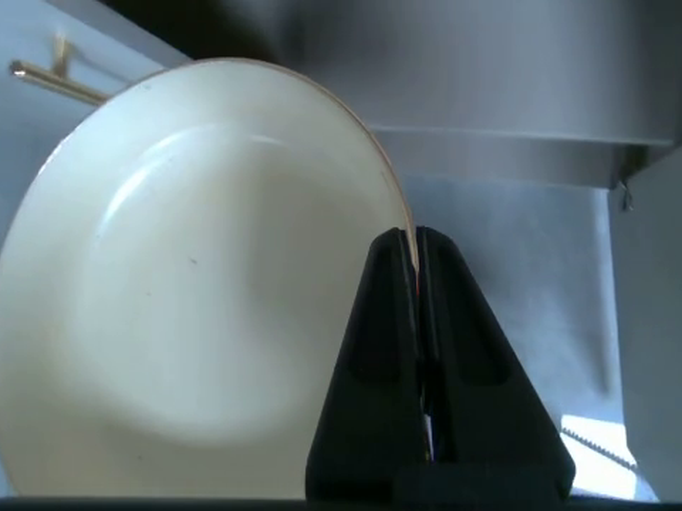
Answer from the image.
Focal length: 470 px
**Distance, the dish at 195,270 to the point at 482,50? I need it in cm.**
40.8

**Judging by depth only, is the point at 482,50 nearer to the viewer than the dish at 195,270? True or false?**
false

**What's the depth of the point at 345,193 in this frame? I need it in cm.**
14.1

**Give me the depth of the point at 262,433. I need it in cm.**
14.9

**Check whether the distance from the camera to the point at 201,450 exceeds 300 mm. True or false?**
false

